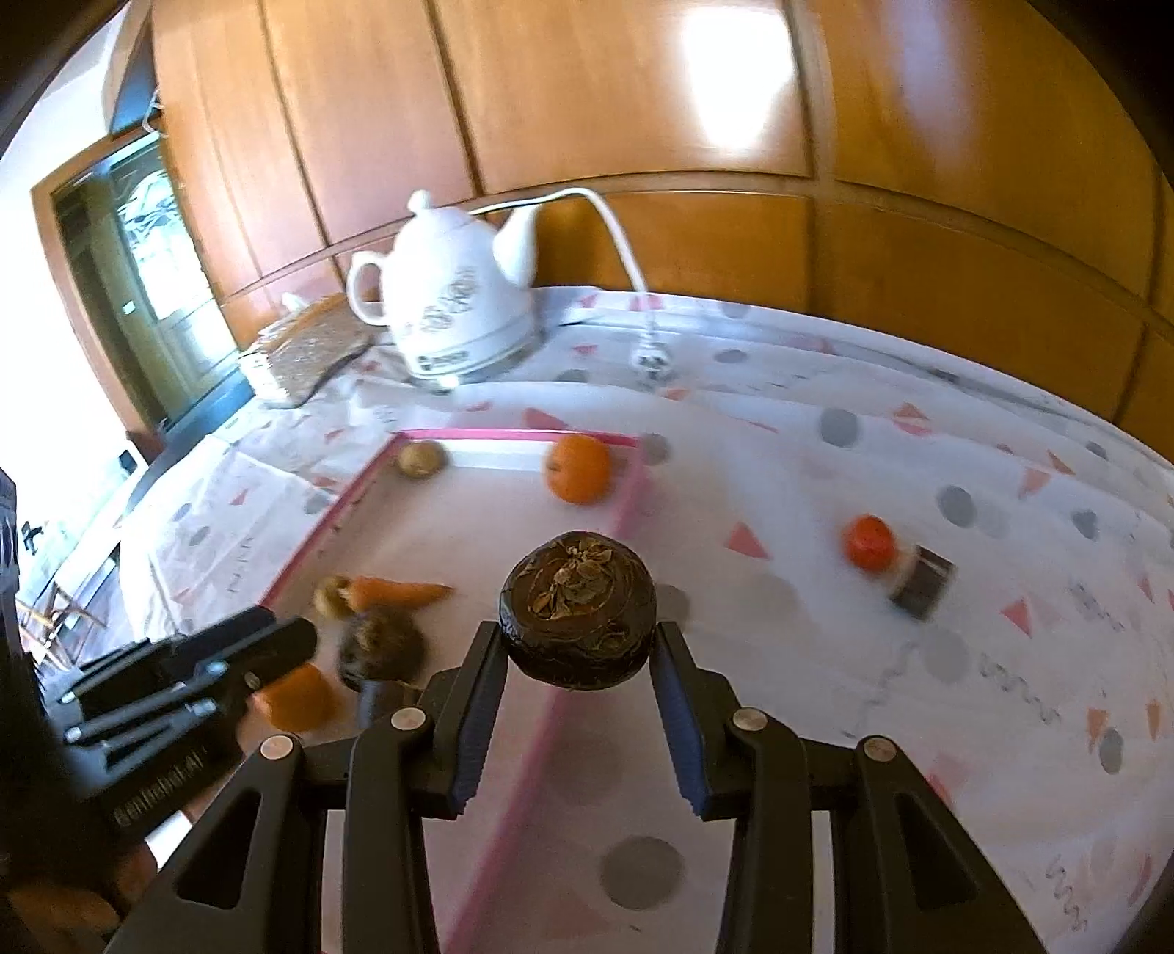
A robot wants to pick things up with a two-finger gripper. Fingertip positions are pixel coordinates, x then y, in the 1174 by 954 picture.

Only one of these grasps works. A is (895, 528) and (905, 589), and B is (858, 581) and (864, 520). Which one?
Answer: B

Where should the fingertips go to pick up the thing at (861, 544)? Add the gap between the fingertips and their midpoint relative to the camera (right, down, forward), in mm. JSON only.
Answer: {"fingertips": [[856, 594], [872, 513]], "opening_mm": 62, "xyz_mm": [155, 21, 206]}

